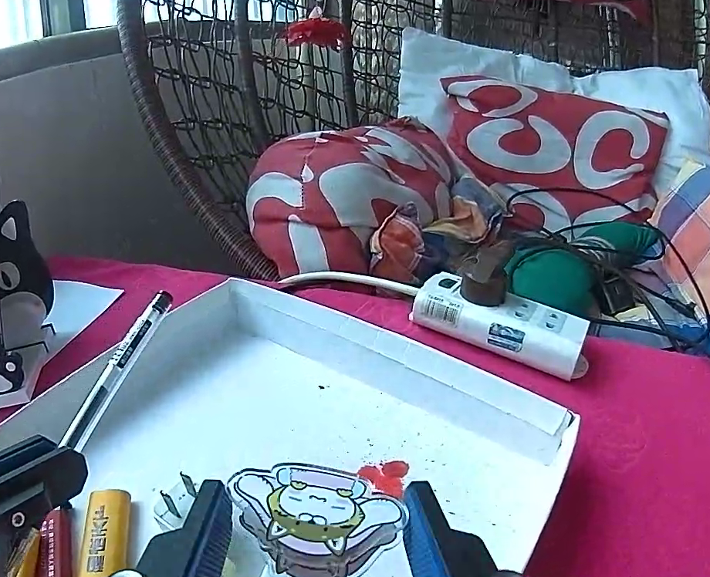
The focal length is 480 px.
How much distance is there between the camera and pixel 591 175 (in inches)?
25.77

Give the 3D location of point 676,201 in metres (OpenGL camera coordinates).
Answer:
(0.433, 0.136, -0.531)

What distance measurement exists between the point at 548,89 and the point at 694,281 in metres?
0.478

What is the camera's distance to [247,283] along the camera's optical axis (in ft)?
1.079

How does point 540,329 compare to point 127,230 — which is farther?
point 127,230

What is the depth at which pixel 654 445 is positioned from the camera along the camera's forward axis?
0.243m

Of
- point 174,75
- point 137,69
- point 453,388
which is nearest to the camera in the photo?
point 453,388

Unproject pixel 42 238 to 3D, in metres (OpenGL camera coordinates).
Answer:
(-0.381, 0.077, -0.497)

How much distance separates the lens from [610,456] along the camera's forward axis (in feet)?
0.788

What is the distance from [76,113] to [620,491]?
0.683m

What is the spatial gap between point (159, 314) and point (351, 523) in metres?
0.131

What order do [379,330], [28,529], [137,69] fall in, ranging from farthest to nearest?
[137,69], [379,330], [28,529]

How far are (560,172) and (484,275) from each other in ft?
1.472

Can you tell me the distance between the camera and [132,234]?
2.131 ft

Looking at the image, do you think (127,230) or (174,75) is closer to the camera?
(174,75)

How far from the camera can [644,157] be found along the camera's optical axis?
64.0cm

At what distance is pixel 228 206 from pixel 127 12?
24.3 centimetres

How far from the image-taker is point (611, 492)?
217 millimetres

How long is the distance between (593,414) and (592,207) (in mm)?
469

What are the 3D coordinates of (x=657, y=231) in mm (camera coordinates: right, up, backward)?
(411, 94, -553)

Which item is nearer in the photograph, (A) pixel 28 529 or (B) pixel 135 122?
(A) pixel 28 529

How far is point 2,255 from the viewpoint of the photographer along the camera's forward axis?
0.982 feet

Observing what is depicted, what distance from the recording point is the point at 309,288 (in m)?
0.403
